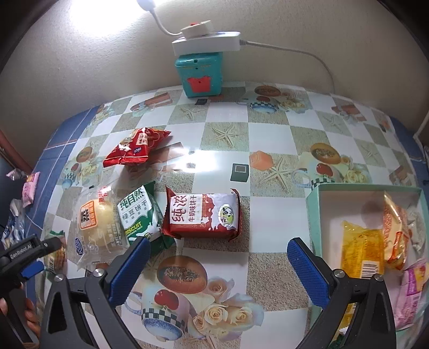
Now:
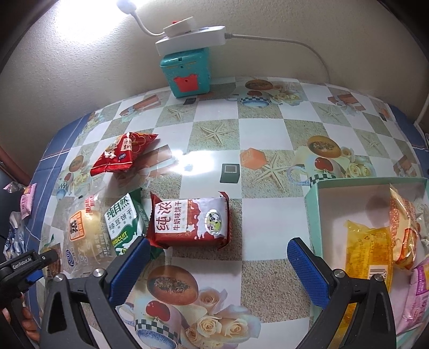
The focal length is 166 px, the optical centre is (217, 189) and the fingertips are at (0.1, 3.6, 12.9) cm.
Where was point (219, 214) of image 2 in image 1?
[232, 209]
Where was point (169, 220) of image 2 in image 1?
[185, 212]
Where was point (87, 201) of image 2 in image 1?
[100, 191]
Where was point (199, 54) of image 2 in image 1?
[214, 58]
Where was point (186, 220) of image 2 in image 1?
[200, 212]
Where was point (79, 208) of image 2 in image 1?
[92, 197]
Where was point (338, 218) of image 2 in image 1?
[336, 218]
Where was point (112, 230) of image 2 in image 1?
[126, 220]
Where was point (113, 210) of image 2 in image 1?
[126, 201]
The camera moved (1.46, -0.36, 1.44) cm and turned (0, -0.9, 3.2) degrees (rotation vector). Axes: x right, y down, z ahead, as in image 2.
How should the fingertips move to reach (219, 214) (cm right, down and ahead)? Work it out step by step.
Match in image 1: (232, 209)
Lens distortion: small
With the camera's turn undone = (232, 209) rotated by (0, 0.9, -3.2) degrees = (236, 208)
Shift in x = 236 - 219 = 17 px
Pixels from centre = 236 - 217 = 19 px
Depth = (focal length · move right - pixels from centre · move ahead) / shift = (166 · 1.46 - 19 · 1.44) / 17 = (242.36 - 27.36) / 17 = 215 / 17 = 12.6 cm
Right of the camera = (x - centre x) · depth / focal length = (219 - 217) · 12.6 / 166 = 0.2 cm
Down from the camera = (y - centre y) · depth / focal length = (214 - 189) · 12.6 / 166 = 1.9 cm
Offset = (right, down, depth) - fingertips = (0.2, 1.9, 12.6) - (0.1, 3.6, 12.9) = (0.1, -1.7, -0.3) cm
Between the fingers? maybe
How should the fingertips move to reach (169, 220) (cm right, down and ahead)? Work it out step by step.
Match in image 1: (185, 212)
Lens distortion: small
With the camera's turn undone = (185, 212) rotated by (0, 0.9, -3.2) degrees = (189, 214)
Shift in x = 189 - 169 = 20 px
Pixels from centre = 189 - 217 = -28 px
Depth = (focal length · move right - pixels from centre · move ahead) / shift = (166 · 1.46 - (-28) · 1.44) / 20 = (242.36 - (-40.32)) / 20 = 282.68 / 20 = 14.1 cm
Right of the camera ≈ -4.2 cm
Down from the camera ≈ 2.8 cm
Offset = (right, down, depth) - fingertips = (-4.2, 2.8, 14.1) - (0.1, 3.6, 12.9) = (-4.3, -0.8, 1.2) cm
Between the fingers? maybe
